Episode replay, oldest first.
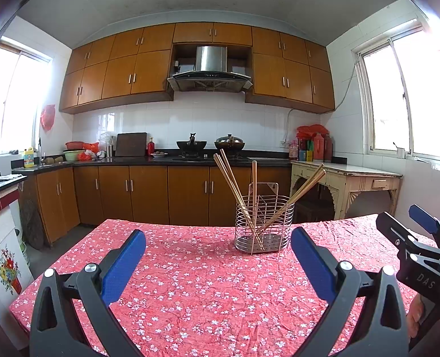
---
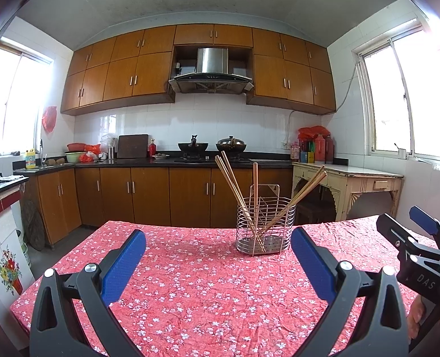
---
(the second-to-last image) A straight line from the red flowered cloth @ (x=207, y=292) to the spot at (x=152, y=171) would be 54.3 inches long.
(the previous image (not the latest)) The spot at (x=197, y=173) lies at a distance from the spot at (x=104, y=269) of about 58.1 inches.
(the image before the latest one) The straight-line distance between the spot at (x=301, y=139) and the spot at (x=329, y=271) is 88.4 inches.
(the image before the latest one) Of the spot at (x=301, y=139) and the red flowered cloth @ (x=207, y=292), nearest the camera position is the red flowered cloth @ (x=207, y=292).
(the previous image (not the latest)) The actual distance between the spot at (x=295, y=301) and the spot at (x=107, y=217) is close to 73.1 inches.
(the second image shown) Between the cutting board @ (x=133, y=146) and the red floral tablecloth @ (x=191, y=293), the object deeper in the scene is the cutting board.
